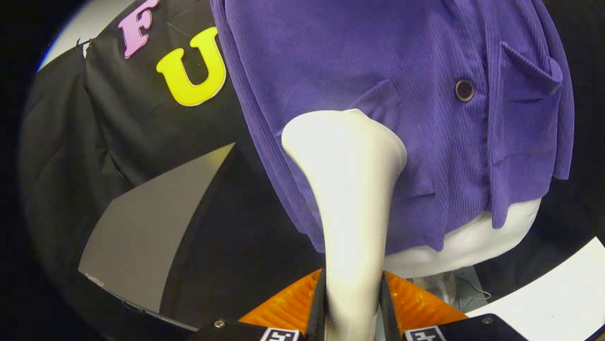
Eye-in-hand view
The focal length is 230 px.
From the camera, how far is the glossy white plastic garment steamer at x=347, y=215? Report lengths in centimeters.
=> 12.2cm
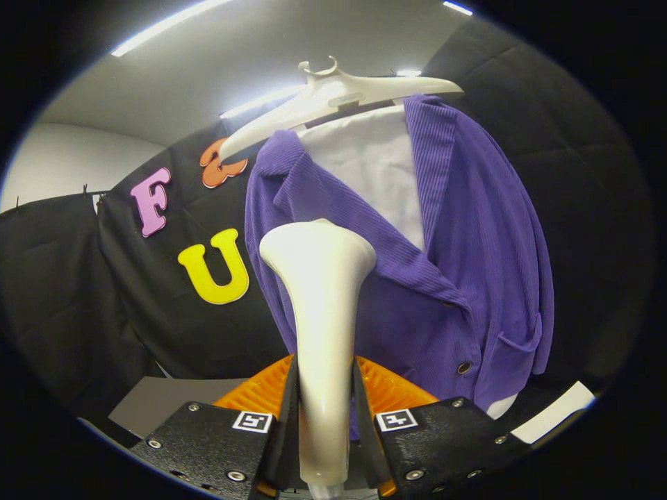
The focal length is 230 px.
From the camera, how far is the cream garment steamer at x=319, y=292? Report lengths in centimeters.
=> 12.8cm
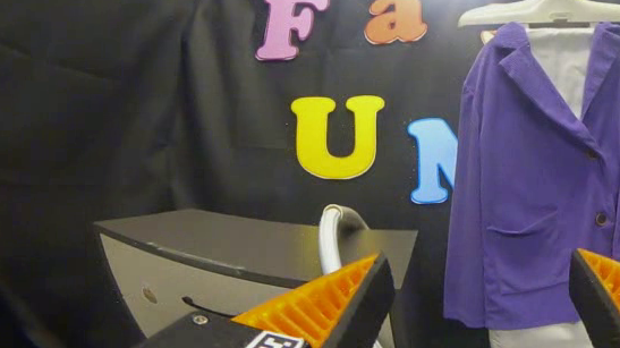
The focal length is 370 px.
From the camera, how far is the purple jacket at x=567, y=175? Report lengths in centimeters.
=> 45.4cm
